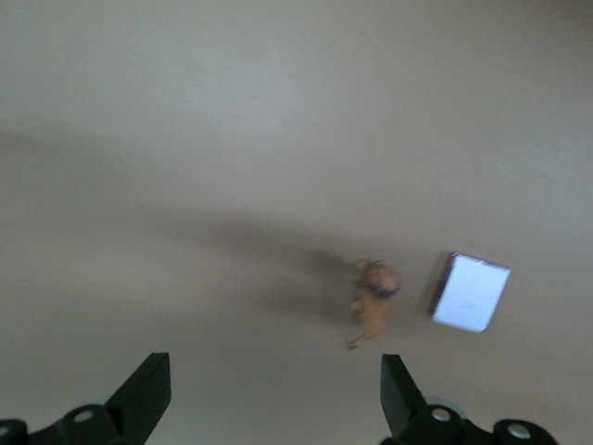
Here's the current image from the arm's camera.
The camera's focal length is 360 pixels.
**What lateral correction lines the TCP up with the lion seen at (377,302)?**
9.6 cm right.

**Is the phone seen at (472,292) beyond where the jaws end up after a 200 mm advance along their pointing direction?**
Yes.

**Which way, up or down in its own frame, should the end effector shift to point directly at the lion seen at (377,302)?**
Down.

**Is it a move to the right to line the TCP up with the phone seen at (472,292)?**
Yes.

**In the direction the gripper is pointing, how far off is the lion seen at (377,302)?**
About 22.9 cm.

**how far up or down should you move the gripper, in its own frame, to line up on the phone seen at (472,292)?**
4.3 cm down.

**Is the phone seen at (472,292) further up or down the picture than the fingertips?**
Up.

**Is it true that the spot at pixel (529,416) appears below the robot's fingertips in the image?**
Yes.

